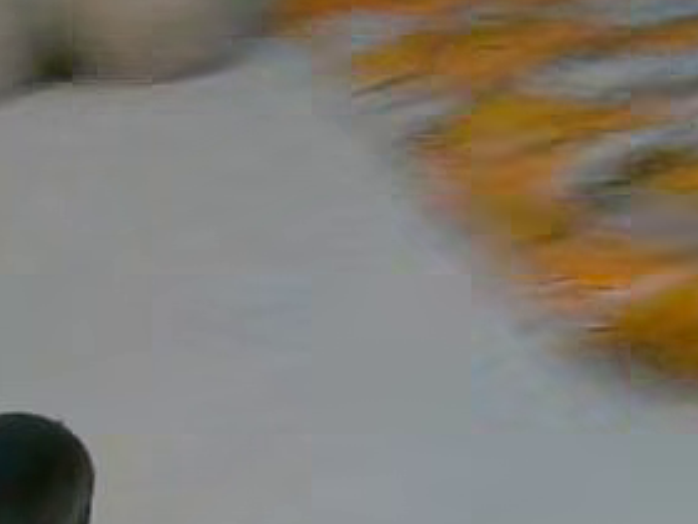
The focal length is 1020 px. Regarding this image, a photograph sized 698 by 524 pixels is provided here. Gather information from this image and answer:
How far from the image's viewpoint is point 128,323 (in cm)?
56.6

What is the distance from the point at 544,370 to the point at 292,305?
0.156m

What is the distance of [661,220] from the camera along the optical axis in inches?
23.02

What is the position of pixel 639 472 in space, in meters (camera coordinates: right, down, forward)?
(0.112, 0.081, 0.387)

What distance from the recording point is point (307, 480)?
40.8 centimetres

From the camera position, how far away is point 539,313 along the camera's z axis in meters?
0.518

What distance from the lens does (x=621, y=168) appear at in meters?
0.679

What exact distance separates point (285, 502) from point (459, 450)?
7.6 cm

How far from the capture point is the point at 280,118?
90.5 cm

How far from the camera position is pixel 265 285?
0.593 meters

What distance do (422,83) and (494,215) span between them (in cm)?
34.1

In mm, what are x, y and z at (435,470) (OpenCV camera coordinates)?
(35, 84, 404)

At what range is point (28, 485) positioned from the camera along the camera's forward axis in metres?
0.088

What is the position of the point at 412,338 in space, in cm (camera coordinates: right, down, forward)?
(3.2, 3.9, 51.2)

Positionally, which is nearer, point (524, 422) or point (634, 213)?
point (524, 422)

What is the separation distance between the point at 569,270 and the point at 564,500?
18.6cm

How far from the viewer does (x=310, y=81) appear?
1003 mm

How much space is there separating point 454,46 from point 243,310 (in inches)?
23.04

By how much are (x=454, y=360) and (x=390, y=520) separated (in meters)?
0.124
